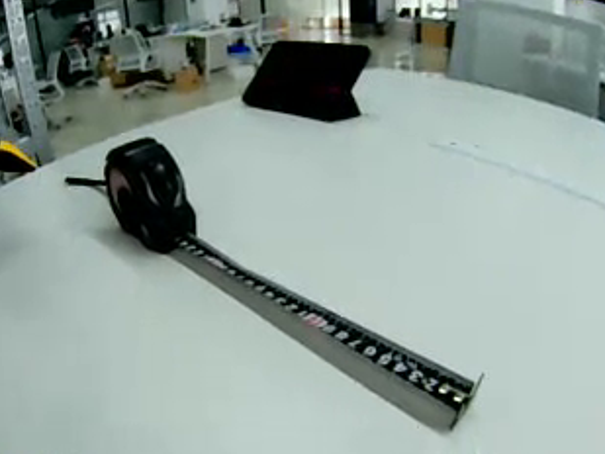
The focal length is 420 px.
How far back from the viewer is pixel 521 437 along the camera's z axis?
17.1cm

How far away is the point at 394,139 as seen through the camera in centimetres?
52.8

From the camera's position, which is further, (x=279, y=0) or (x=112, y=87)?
(x=279, y=0)

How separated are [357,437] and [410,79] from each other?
2.912 feet

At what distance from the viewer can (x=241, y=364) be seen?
0.221m

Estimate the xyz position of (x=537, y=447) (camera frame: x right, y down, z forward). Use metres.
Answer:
(0.122, 0.107, 0.164)

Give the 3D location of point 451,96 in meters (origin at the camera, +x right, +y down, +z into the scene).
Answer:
(0.299, -0.264, 0.768)

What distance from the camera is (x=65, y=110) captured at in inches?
161.81

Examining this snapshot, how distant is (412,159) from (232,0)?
608.9cm

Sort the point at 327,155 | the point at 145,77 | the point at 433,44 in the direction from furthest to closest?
the point at 433,44 > the point at 145,77 > the point at 327,155

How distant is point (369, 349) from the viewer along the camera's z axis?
21.8 cm

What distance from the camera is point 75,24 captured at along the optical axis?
190.63 inches

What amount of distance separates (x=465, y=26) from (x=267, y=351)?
121.9 centimetres

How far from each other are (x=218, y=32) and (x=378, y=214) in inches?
195.48

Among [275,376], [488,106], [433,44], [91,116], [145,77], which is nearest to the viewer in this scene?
[275,376]

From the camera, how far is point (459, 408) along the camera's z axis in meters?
0.177

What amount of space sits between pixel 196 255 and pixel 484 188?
0.973 ft

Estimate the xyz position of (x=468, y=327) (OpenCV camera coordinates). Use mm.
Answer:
(105, 61, 240)

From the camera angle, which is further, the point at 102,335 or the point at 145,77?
the point at 145,77

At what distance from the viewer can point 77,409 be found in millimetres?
189

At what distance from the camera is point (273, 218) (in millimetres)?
362

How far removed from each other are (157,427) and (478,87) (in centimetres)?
96.4

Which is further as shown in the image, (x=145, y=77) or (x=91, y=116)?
(x=145, y=77)
